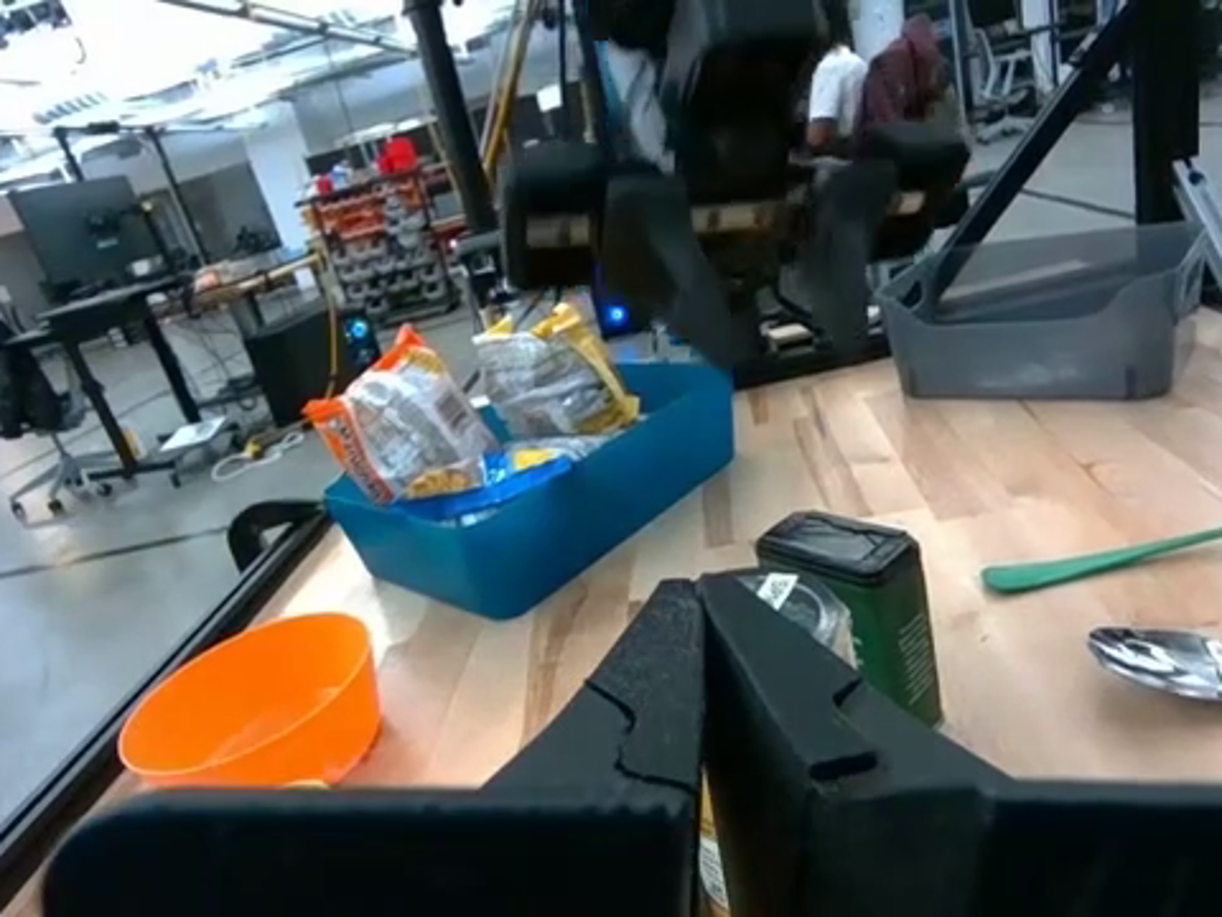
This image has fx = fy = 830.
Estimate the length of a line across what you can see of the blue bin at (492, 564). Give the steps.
Physical size ≈ 27.2 cm
Opposite edges: (369, 571), (732, 424)
Apparent size = √((732 − 369)² + (571 − 424)²) = 392 px
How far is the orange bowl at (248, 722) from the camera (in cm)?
41.0
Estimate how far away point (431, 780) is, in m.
0.367
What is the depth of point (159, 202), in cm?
467.9
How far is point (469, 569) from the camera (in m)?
0.467
